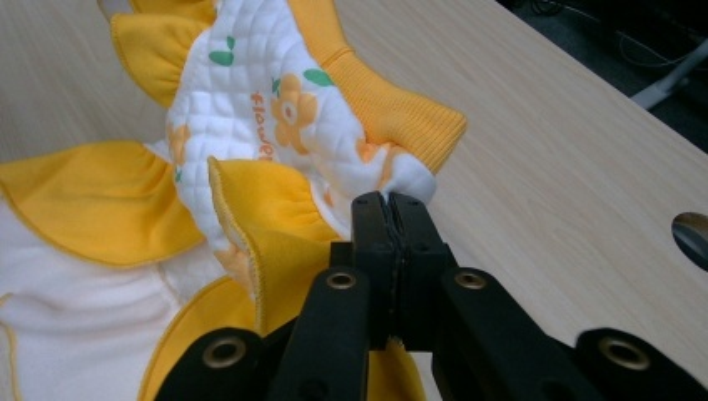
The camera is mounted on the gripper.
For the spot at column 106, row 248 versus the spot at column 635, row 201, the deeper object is the spot at column 635, row 201.
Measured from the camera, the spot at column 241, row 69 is 0.14 meters away.
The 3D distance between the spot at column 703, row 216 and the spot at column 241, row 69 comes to 0.34 meters.
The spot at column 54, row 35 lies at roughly 0.30 meters from the camera.
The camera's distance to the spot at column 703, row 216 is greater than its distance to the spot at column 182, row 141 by 0.12 meters.
